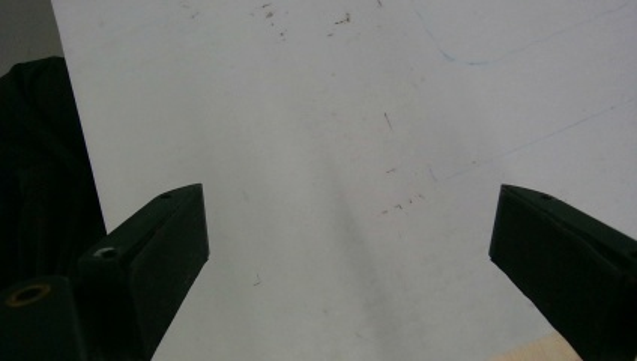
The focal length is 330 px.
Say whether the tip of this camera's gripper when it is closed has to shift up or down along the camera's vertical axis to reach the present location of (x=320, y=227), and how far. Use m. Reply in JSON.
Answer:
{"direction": "down", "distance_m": 0.029}

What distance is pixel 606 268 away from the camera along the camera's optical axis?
63 mm

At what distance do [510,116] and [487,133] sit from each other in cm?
2.2

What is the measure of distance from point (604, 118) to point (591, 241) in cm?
24.5

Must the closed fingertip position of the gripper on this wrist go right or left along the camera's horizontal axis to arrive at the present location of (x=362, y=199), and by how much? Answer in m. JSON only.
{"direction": "right", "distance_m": 0.025}

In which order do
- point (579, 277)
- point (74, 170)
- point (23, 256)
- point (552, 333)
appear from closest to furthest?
point (579, 277), point (552, 333), point (23, 256), point (74, 170)

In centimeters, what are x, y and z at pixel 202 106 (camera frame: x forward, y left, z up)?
(27.1, 9.6, 6.1)

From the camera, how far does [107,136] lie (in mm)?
272

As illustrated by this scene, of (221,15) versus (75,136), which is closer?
(221,15)

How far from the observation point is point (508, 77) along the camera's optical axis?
0.257 metres

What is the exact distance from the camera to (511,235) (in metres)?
0.089

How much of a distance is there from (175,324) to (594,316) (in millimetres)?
248

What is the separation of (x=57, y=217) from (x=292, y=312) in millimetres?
310

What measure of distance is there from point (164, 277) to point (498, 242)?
0.296 feet

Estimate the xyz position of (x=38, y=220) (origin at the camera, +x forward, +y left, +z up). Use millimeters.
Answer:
(356, 307, -44)

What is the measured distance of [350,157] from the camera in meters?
0.253

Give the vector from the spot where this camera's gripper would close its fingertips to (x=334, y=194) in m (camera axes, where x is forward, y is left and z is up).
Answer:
(0.135, -0.004, -0.005)

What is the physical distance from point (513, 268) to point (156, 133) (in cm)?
26.7

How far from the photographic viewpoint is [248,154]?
0.259m

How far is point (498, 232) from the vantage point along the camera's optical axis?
0.312 ft

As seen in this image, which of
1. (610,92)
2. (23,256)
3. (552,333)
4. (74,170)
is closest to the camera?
(552,333)

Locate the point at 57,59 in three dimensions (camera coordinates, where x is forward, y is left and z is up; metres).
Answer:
(0.449, 0.360, 0.167)

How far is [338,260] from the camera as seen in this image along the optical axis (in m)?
0.238

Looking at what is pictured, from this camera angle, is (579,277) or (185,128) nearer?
(579,277)

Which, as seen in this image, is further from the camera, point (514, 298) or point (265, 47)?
point (265, 47)

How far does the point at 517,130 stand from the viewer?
9.74 inches

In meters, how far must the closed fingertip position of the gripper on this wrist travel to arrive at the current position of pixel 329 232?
0.134
